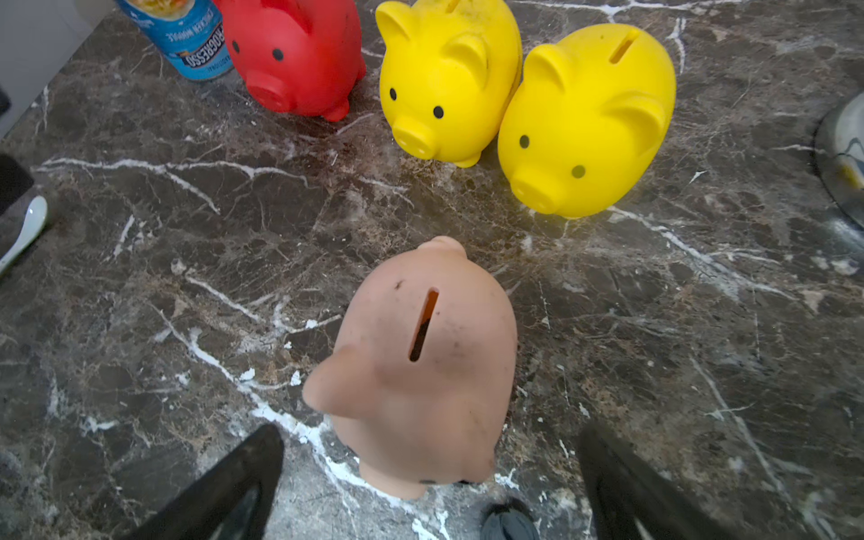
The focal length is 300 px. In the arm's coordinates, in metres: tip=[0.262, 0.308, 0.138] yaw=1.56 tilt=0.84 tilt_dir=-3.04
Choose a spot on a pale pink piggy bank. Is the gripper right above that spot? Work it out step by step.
Pale pink piggy bank: at (412, 385)
Where the gripper would land: (440, 431)
Gap right in the picture ≈ -0.011 m
Gap up in the picture ≈ 0.016 m
Picture right, in the arm's axes = (cos(yaw), sin(yaw)) = (cos(1.56), sin(1.56)) = (0.011, 1.000)
Picture up, in the arm's axes = (-sin(yaw), cos(yaw)) = (-1.000, 0.011)
Move = gap right × picture right + gap up × picture up = -0.011 × (0.011, 1.000) + 0.016 × (-1.000, 0.011) = (-0.016, -0.011) m
Goal = tip + move = (0.262, 0.308) + (-0.016, -0.011) = (0.246, 0.297) m
Length of the move = √((-0.016)² + (-0.011)²) = 0.019 m
Lined up (within 0.02 m)? 0.019 < 0.02, so yes
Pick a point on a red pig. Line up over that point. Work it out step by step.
Red pig: at (292, 42)
Where the gripper would land: (440, 431)
Gap right in the picture ≈ -0.110 m
Gap up in the picture ≈ 0.238 m
Picture right, in the arm's axes = (cos(yaw), sin(yaw)) = (cos(1.56), sin(1.56)) = (0.011, 1.000)
Picture up, in the arm's axes = (-sin(yaw), cos(yaw)) = (-1.000, 0.011)
Move = gap right × picture right + gap up × picture up = -0.110 × (0.011, 1.000) + 0.238 × (-1.000, 0.011) = (-0.239, -0.107) m
Goal = tip + move = (0.262, 0.308) + (-0.239, -0.107) = (0.023, 0.201) m
Length of the move = √((-0.239)² + (-0.107)²) = 0.262 m
Lined up already (within 0.02 m)? 0.262 ≥ 0.02, so no
